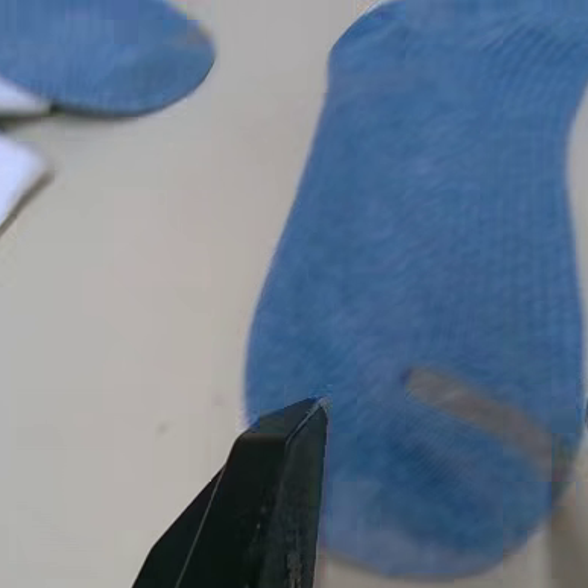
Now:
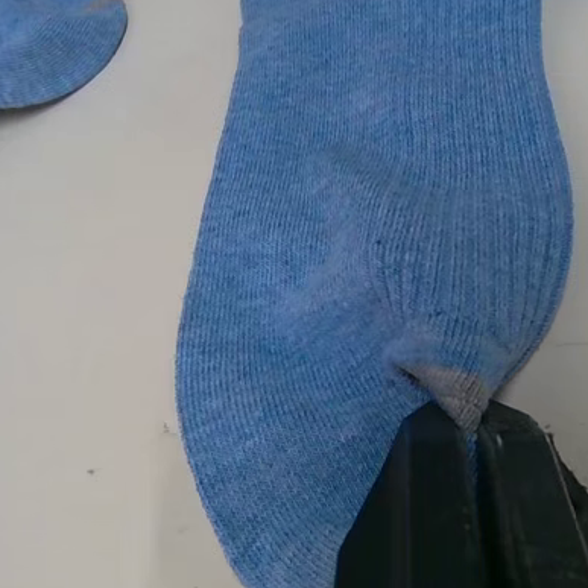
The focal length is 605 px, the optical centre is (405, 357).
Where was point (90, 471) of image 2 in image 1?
[153, 422]
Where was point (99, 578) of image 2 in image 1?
[154, 505]
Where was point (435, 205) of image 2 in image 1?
[468, 260]
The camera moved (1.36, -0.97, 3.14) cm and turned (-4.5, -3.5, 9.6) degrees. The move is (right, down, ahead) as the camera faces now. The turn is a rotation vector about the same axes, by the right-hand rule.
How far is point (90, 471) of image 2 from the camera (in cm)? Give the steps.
Same point in image 1: (153, 422)
Lens distortion: small
Without the rotation = (153, 422) rotated by (4.5, 3.5, -9.6) degrees = (207, 410)
Disparity in x = 207 − 90 = 117 px
Pixels from centre = 207 − 405 = -198 px
Depth = (focal length × move right − pixels from centre × move ahead) / disparity = (605 × 1.36 − (-198) × 3.14) / 117 = (822.8 − (-621.72)) / 117 = 1444.52 / 117 = 12.3 cm
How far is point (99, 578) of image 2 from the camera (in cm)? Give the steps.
Same point in image 1: (154, 505)
Lens distortion: small
Without the rotation = (154, 505) rotated by (4.5, 3.5, -9.6) degrees = (223, 488)
Disparity in x = 223 − 99 = 124 px
Pixels from centre = 223 − 405 = -182 px
Depth = (focal length × move right − pixels from centre × move ahead) / disparity = (605 × 1.36 − (-182) × 3.14) / 124 = (822.8 − (-571.48)) / 124 = 1394.28 / 124 = 11.2 cm
